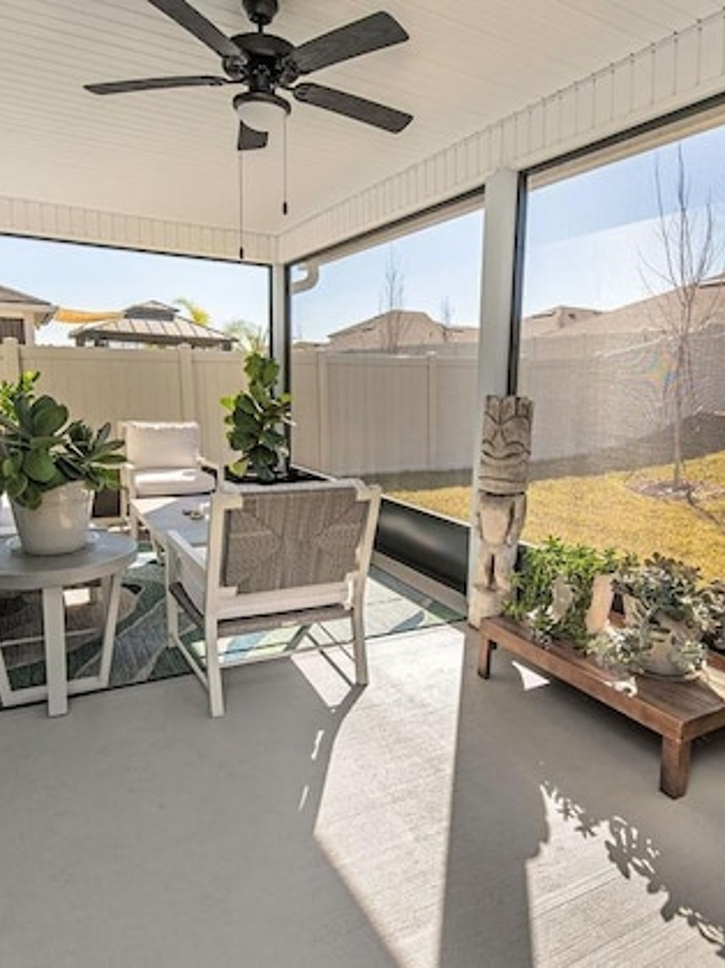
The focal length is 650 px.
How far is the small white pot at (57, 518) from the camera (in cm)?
266.4
